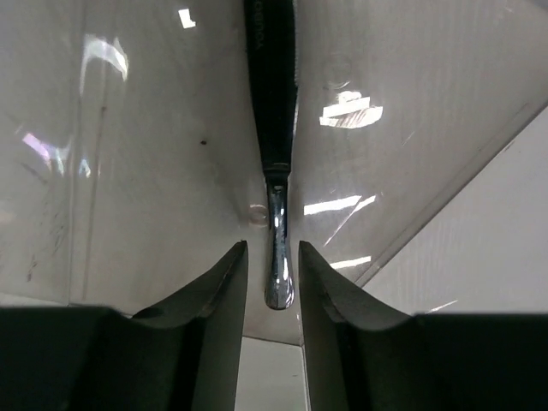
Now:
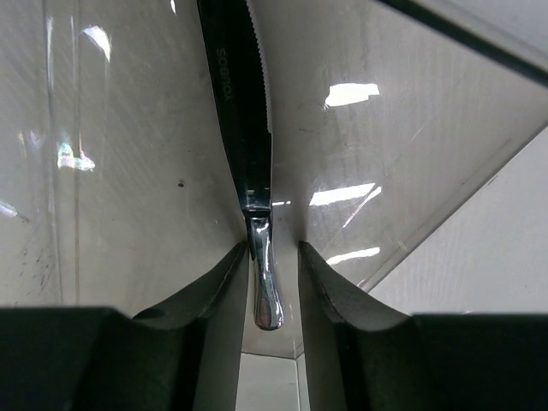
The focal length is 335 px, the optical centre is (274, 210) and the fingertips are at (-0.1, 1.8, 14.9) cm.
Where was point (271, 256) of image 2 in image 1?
[286, 227]
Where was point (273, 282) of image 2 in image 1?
[286, 254]
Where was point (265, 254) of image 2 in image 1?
[280, 223]
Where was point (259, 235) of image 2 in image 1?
[276, 201]
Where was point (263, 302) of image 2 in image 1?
[274, 277]
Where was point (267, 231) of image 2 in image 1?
[282, 200]
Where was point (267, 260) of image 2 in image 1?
[282, 230]
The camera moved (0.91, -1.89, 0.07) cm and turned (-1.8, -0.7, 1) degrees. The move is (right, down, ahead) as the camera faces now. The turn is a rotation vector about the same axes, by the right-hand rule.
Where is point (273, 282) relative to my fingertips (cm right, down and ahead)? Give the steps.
Match in image 1: (286, 254)
Lens distortion: small
With the camera's turn undone = (286, 254) rotated by (1.8, 0.7, -1) degrees = (291, 243)
Disparity in y = 243 - 282 = -39 px
Pixels from centre = 243 - 210 = 33 px
Depth = (focal length * move down - pixels from centre * move ahead) / disparity = (335 * (-1.89) - 33 * 0.07) / (-39) = (-633.15 - 2.31) / (-39) = -635.46 / (-39) = 16.3 cm
Right of the camera = (x - centre x) * depth / focal length = (273 - 274) * 16.3 / 335 = 0.0 cm
Down from the camera = (y - centre y) * depth / focal length = (282 - 210) * 16.3 / 335 = 3.5 cm
From the fingertips = (right, down, depth) - fingertips = (0.0, 3.5, 16.3) - (-0.1, 1.8, 14.9) = (0.1, 1.7, 1.4) cm
Between the fingers? no
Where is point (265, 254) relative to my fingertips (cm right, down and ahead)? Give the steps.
Match in image 1: (280, 223)
Lens distortion: small
With the camera's turn undone = (280, 223) rotated by (1.8, 0.7, -1) degrees = (284, 212)
Disparity in y = 212 - 254 = -42 px
Pixels from centre = 212 - 210 = 2 px
Depth = (focal length * move down - pixels from centre * move ahead) / disparity = (335 * (-1.89) - 2 * 0.07) / (-42) = (-633.15 - 0.14) / (-42) = -633.29 / (-42) = 15.1 cm
Right of the camera = (x - centre x) * depth / focal length = (265 - 274) * 15.1 / 335 = -0.4 cm
Down from the camera = (y - centre y) * depth / focal length = (254 - 210) * 15.1 / 335 = 2.0 cm
From the fingertips = (right, down, depth) - fingertips = (-0.4, 2.0, 15.1) - (-0.1, 1.8, 14.9) = (-0.3, 0.2, 0.2) cm
Between the fingers? yes
